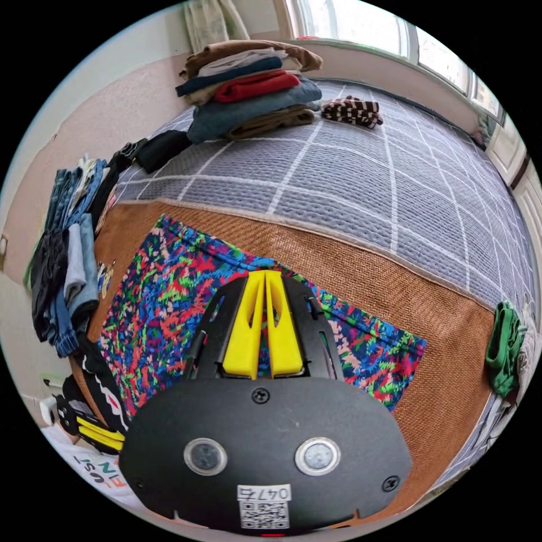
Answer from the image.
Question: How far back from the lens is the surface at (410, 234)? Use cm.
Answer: around 20.6 centimeters

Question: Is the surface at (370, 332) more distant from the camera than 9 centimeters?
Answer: yes

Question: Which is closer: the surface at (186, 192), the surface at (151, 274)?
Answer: the surface at (151, 274)

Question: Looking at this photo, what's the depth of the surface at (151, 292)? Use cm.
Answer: around 22.2 centimeters

